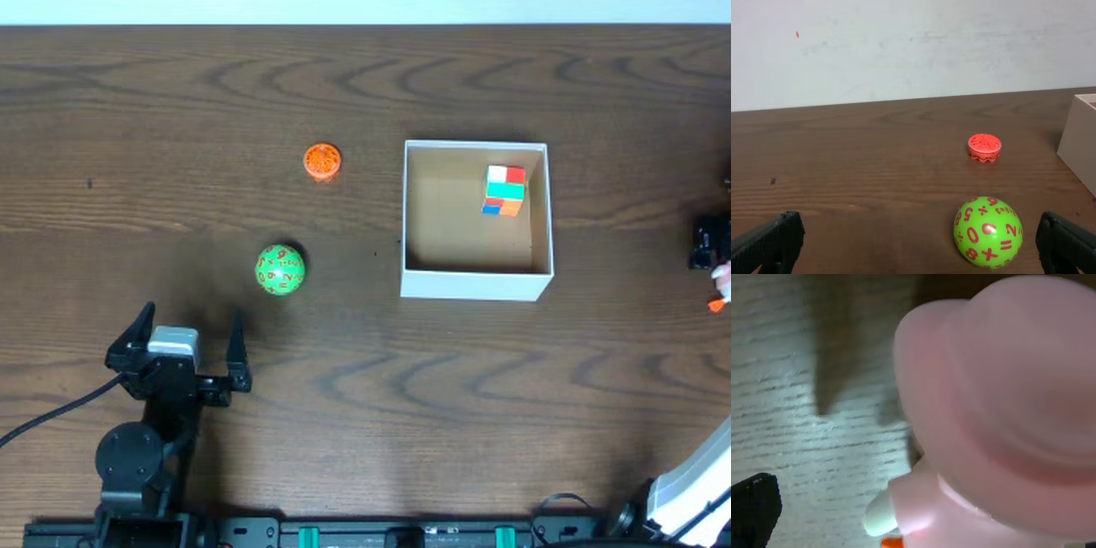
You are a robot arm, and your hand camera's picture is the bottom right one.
To point the jaws dead-on at the toy near (1035, 417), how much should they move horizontally and vertically in the gripper's frame? Use inches.
right by 1.0; up by 1.3

In this picture, how far from the camera is the toy near (1035, 417)? Use inches. Leave out the unit.
3.0

